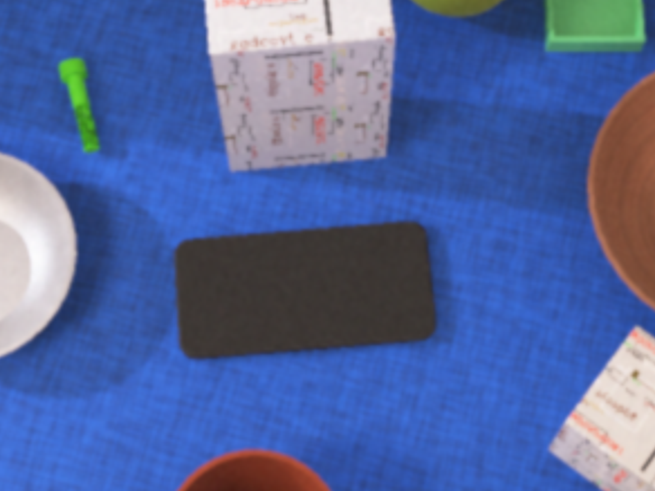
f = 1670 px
Estimate the camera's range to the bolt at 79,102. Answer in centimeters. Round it. Leave out the unit.
Answer: 97
Is the point at 317,66 in front of the point at 600,25, as seen from the camera?
Answer: Yes
Can you tell how far the point at 597,223 is from the camera (centimeters)? Round it. Leave out the unit.
Answer: 91
Please report the distance between the lens and the point at 447,48. Answer in centimeters. Round it. Leave out the unit.
Answer: 100
Give me the depth of the point at 649,202. Answer in centimeters. Round it. Leave out the unit.
Answer: 96
Please report the distance between the lens and the point at 126,328. Answer in centimeters. Round it. Leave out the unit.
Answer: 95
Tell me the distance from the viewpoint to the point at 218,241. Answer in centimeters. Round it. Leave out the unit.
Answer: 95
